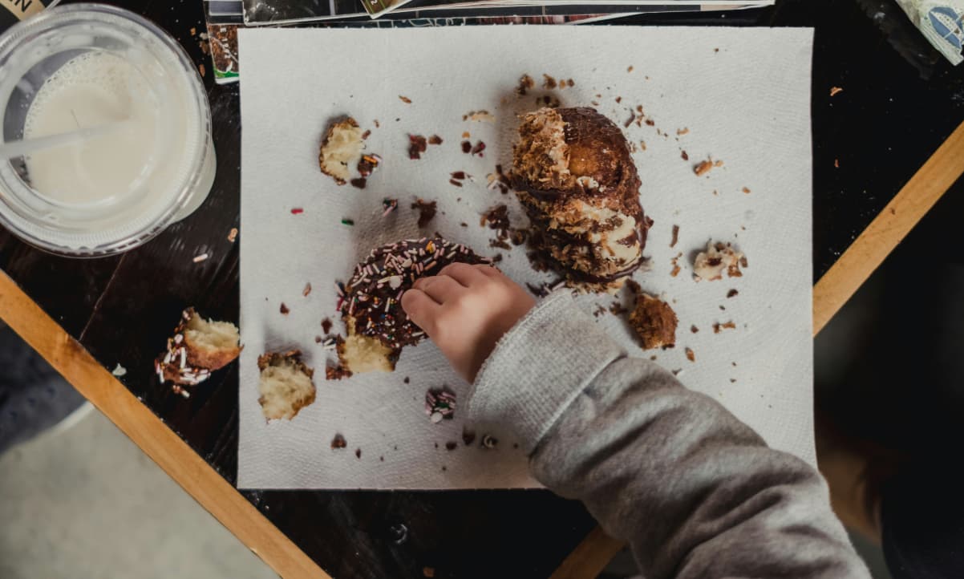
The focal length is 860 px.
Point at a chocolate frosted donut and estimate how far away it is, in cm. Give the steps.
Position in the image: (581, 196)
Opposite edges: (550, 109), (614, 290)
Apparent size = √((614 - 550)² + (290 - 109)²) = 192 px
Physical size ≈ 8.9 cm
Distance = focal length × physical size / apparent size = 860 × 8.9 / 192 = 39.9 cm
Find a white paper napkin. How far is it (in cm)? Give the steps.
Position in the image: (477, 76)
Opposite edges: (242, 261), (809, 176)
Apparent size = √((809 - 242)² + (261 - 176)²) = 573 px
Physical size ≈ 29.0 cm
Distance = focal length × physical size / apparent size = 860 × 29.0 / 573 = 43.5 cm
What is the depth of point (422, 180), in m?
0.43
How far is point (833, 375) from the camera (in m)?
0.45
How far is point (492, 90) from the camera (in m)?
0.43
